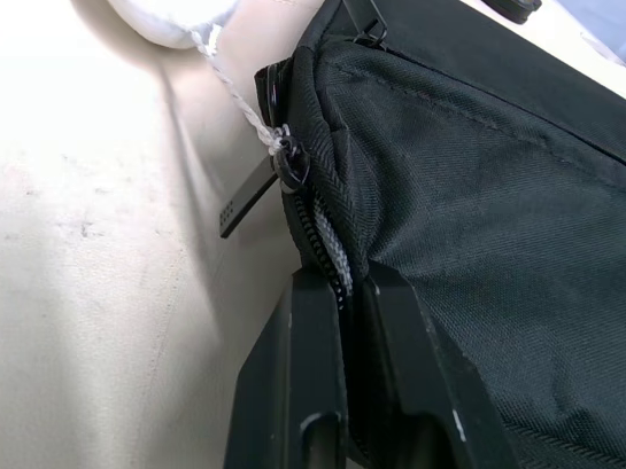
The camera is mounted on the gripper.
How much distance separates the camera from the spot at pixel (445, 299) (centimetres)?
11 centimetres
In the actual world, the spot at pixel (528, 335) is how far from the spot at pixel (445, 299) (centimetres)?
3 centimetres
Depth-wise, the spot at pixel (577, 301) or the spot at pixel (115, 4): which comes first?
the spot at pixel (577, 301)
What's the camera's distance to the spot at pixel (36, 218) (centimetres)?
11 centimetres
How far is the spot at pixel (528, 335) from me, looking through this camera (centimetres)?
11 centimetres
Depth reading at the spot at pixel (26, 303) (centimetres)?
10 centimetres
What's the z-distance of the spot at pixel (148, 291) from the camera (centimetres)?
11 centimetres
